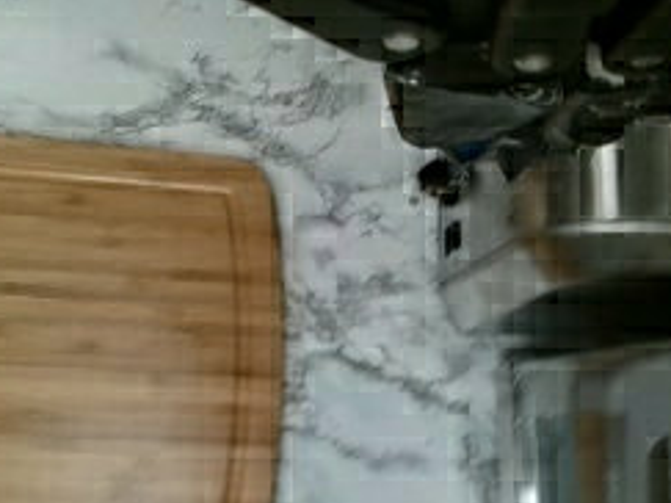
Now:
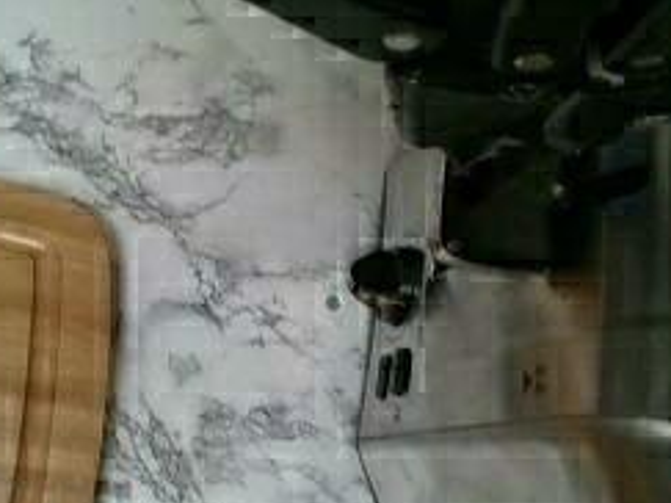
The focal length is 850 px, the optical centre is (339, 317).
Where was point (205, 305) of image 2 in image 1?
[330, 214]
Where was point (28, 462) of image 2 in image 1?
[242, 322]
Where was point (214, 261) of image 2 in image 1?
[331, 184]
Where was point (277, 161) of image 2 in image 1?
[365, 109]
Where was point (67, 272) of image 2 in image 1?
[245, 204]
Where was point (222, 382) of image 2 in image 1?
[348, 263]
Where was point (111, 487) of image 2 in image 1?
[290, 336]
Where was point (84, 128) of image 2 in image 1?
[239, 110]
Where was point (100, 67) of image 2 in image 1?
[242, 67]
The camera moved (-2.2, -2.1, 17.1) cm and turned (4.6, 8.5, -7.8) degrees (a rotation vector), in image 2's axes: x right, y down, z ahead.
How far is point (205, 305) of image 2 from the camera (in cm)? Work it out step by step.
In image 1: (330, 214)
Lens distortion: small
Without the rotation = (330, 214) rotated by (-4.6, -8.5, 7.8) degrees = (213, 273)
Parallax in y = 273 - 305 = -32 px
Pixels from centre = 273 - 317 = -44 px
Depth = (focal length · move down - pixels from centre · move ahead) / parallax = (850 · (-2.1) - (-44) · 17.1) / (-32) = (-1785 - (-752.4)) / (-32) = -1032.6 / (-32) = 32.3 cm
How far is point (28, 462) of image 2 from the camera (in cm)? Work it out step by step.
In image 1: (242, 322)
Lens distortion: small
Without the rotation = (242, 322) rotated by (-4.6, -8.5, 7.8) degrees = (106, 369)
Parallax in y = 369 - 462 = -93 px
Pixels from centre = 369 - 317 = 52 px
Depth = (focal length · move down - pixels from centre · move ahead) / parallax = (850 · (-2.1) - 52 · 17.1) / (-93) = (-1785 - 889.2) / (-93) = -2674.2 / (-93) = 28.8 cm
